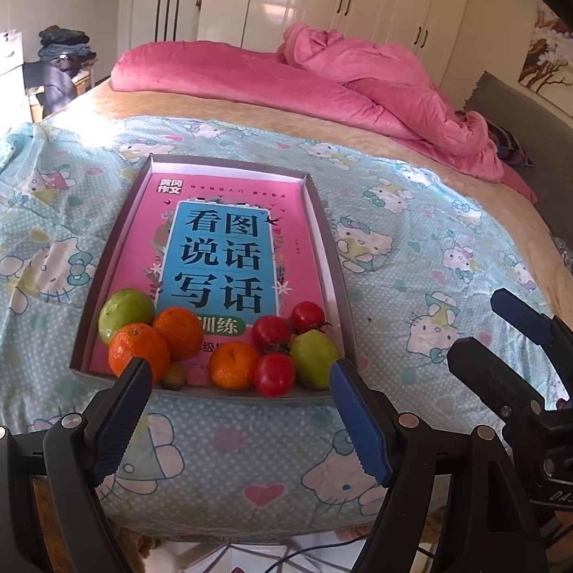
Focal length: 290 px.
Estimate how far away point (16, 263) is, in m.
0.245
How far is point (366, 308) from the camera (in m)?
0.294
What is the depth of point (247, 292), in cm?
27.3
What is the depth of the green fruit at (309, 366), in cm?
22.8
